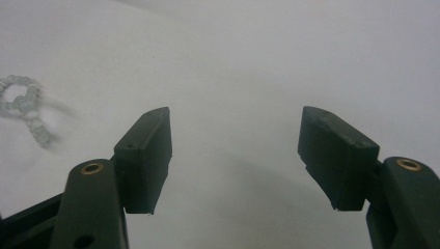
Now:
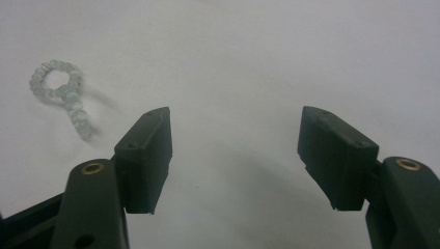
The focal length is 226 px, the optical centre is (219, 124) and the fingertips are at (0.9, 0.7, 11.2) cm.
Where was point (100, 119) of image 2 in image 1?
[58, 127]
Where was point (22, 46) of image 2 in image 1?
out of view
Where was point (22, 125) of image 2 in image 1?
out of view
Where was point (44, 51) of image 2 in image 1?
[2, 67]
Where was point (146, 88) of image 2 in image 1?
[104, 95]
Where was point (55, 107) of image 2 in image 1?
[14, 119]
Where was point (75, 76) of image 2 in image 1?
[33, 88]
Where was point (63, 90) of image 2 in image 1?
[18, 101]
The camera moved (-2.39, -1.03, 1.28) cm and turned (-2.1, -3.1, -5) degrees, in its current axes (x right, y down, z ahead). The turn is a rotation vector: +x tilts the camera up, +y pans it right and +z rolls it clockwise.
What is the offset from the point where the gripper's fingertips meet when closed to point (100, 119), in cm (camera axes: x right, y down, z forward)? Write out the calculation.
In image 1: (58, 127)
Lens distortion: small
With the camera's turn undone = (58, 127) rotated by (2.1, 3.1, 5) degrees = (76, 106)
Shift in x = 76 − 100 = -24 px
Pixels from centre = 76 − 219 = -143 px
Depth = (focal length × move right − pixels from centre × move ahead) ÷ shift = (226 × (-2.39) − (-143) × 1.28) ÷ (-24) = (-540.14 − (-183.04)) ÷ (-24) = -357.1 ÷ (-24) = 14.9 cm
Right of the camera = (x − centre x) × depth ÷ focal length = (100 − 219) × 14.9 ÷ 226 = -7.8 cm
Down from the camera = (y − centre y) × depth ÷ focal length = (119 − 124) × 14.9 ÷ 226 = -0.3 cm
From the fingertips = (right, down, depth) − fingertips = (-7.8, -0.3, 14.9) − (0.9, 0.7, 11.2) = (-8.7, -1.0, 3.7) cm
If I closed now, would that point be between the fingertips? no
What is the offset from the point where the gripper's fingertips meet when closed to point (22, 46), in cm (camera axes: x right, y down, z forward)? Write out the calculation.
In image 1: out of view, so can't triangulate
Estimated depth ≈ 17.9 cm
Right of the camera ≈ -15.8 cm
Down from the camera ≈ -6.2 cm
From the fingertips = (right, down, depth) − fingertips = (-15.8, -6.2, 17.9) − (0.9, 0.7, 11.2) = (-16.7, -6.9, 6.7) cm
If I closed now, would that point be between the fingertips? no
